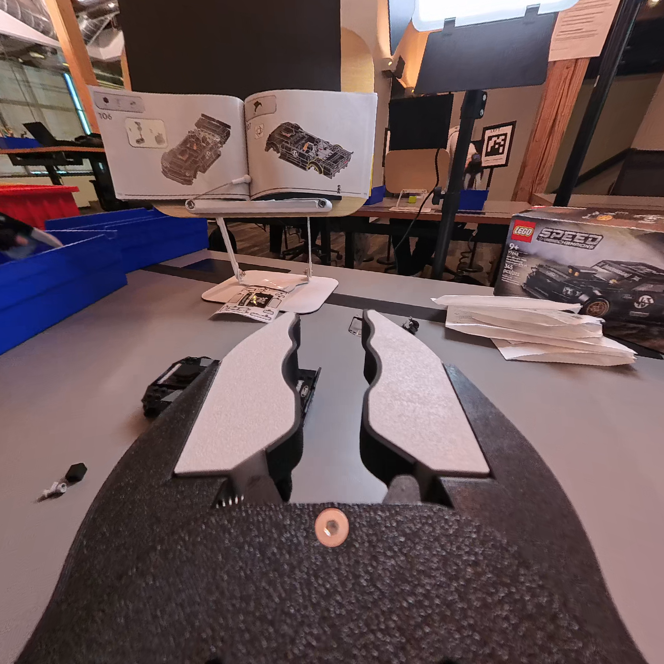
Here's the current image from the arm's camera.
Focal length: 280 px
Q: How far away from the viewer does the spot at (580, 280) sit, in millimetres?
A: Approximately 388 millimetres.
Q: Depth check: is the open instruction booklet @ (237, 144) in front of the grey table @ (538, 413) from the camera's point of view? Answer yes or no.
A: No.
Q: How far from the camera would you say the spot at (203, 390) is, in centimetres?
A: Approximately 8.3 centimetres.
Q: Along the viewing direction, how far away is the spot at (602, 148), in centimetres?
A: Approximately 434.2 centimetres.
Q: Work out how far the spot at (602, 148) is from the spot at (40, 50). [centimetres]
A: Approximately 865.6 centimetres.
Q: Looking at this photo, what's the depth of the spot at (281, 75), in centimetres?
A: Approximately 37.3 centimetres.
